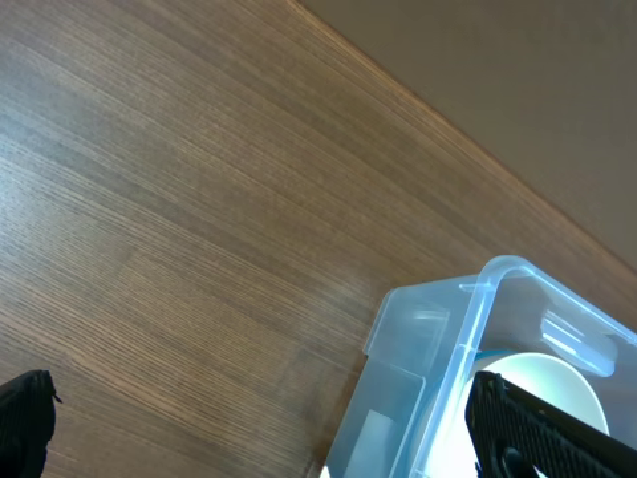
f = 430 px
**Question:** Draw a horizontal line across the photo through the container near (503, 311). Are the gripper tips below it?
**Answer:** yes

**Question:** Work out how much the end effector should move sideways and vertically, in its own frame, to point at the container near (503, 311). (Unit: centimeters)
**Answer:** right: 19.0, down: 12.7

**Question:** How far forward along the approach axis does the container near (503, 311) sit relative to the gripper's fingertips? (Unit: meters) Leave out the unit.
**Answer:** 0.209

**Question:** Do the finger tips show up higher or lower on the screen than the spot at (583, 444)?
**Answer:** higher

